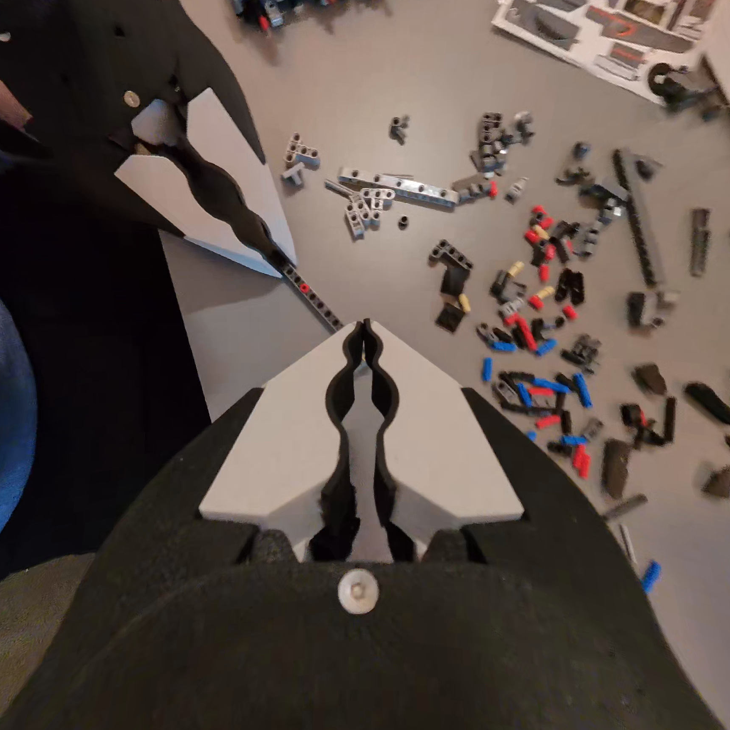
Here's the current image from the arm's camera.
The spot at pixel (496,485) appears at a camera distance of 7.0 cm.
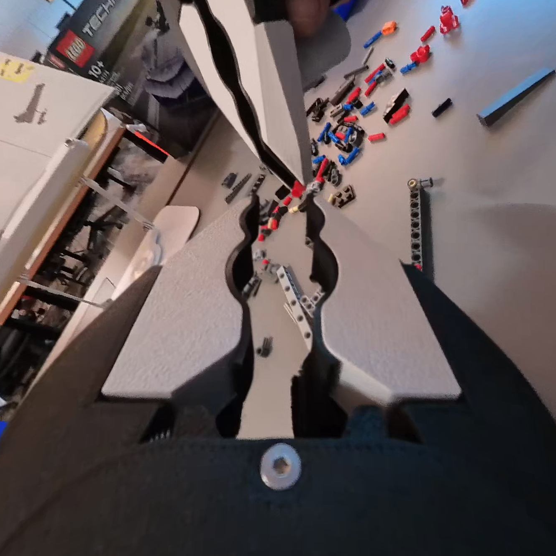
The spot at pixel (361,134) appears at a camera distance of 29.9 cm.
